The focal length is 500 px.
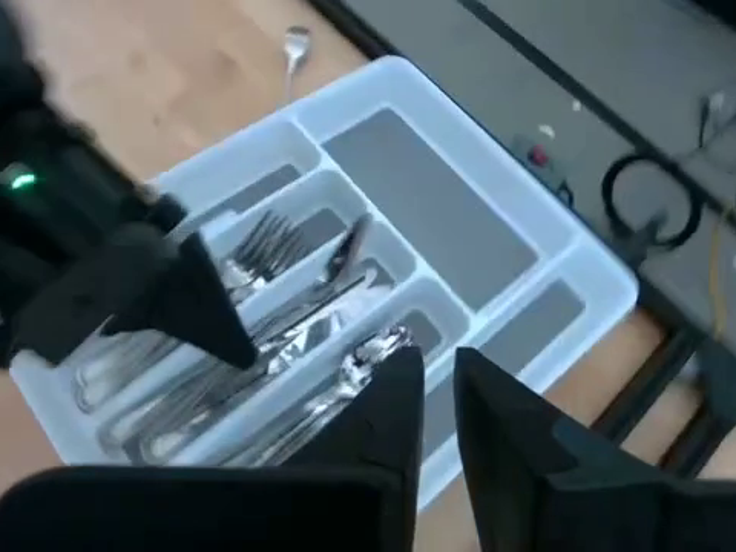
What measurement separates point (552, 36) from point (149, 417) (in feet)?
6.419

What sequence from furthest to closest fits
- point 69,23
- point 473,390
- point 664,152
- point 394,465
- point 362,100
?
point 664,152 > point 69,23 > point 362,100 > point 473,390 > point 394,465

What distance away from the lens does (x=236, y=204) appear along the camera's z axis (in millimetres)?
430

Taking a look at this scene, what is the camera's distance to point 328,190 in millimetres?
421

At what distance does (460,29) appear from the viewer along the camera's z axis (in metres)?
1.787

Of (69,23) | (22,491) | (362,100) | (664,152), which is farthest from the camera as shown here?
(664,152)

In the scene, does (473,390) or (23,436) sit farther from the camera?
(23,436)

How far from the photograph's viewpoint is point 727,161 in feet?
5.257

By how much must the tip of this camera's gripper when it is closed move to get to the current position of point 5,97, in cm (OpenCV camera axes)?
(-15.9, -9.0, 9.3)

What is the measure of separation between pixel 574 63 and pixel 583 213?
2.138 feet

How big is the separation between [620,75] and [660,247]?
0.763 metres

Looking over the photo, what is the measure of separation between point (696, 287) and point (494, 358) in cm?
131.8

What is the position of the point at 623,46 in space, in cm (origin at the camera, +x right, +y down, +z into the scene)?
(96.3, -86.4, 181.3)

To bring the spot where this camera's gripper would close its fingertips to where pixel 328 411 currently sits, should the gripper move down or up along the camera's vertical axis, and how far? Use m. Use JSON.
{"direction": "down", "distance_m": 0.077}

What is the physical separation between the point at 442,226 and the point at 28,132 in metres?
0.306

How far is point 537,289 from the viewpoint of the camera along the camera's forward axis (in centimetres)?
38.9

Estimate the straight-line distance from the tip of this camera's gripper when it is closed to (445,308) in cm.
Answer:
26.9

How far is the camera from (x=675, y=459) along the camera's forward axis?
35.2 cm

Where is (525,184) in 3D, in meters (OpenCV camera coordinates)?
(0.135, -0.078, 0.419)

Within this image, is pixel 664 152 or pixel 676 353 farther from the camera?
pixel 664 152

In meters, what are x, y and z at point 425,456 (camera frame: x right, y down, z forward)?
(0.039, 0.121, 0.329)

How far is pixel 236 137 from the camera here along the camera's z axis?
0.404 meters

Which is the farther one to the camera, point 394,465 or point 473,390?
point 473,390

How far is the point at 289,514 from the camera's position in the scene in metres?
0.035

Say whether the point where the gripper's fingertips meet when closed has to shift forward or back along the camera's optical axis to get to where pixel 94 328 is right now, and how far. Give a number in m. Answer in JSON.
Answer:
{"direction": "forward", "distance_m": 0.071}

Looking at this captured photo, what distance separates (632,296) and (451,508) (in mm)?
207

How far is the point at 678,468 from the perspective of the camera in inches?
13.76
